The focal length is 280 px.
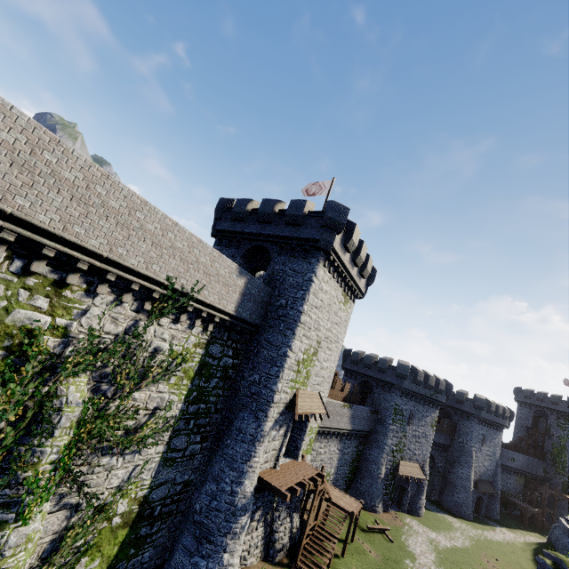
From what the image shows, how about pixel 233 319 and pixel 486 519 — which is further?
pixel 486 519

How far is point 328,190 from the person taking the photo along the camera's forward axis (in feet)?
73.5

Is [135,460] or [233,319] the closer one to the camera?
[135,460]

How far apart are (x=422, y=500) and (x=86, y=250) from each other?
46636 millimetres

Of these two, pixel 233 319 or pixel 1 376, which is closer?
pixel 1 376

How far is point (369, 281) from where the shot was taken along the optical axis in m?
26.6

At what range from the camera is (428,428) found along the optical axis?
38.7m

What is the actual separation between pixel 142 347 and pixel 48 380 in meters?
3.30

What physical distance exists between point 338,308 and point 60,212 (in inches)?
732

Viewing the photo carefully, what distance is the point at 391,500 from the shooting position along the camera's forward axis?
34.4 meters

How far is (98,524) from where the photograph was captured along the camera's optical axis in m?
11.9

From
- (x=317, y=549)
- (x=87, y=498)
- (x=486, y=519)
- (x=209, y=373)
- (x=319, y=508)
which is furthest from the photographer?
(x=486, y=519)

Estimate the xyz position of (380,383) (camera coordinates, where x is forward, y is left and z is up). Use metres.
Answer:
(38.03, -12.89, -13.25)

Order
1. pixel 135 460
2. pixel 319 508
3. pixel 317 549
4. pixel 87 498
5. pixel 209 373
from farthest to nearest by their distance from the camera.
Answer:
pixel 319 508 > pixel 317 549 > pixel 209 373 > pixel 135 460 > pixel 87 498

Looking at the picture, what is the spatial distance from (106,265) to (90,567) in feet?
42.2

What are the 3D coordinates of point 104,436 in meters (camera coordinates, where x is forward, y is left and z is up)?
(11.07, 7.01, -5.93)

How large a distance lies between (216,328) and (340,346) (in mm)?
12874

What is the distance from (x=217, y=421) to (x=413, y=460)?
3214cm

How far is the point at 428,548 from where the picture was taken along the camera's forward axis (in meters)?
28.9

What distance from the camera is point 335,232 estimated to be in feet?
60.7

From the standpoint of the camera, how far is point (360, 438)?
1371 inches

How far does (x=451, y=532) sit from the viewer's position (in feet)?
114

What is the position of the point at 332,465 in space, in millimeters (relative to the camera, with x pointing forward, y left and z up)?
(31047, -5288, -19744)
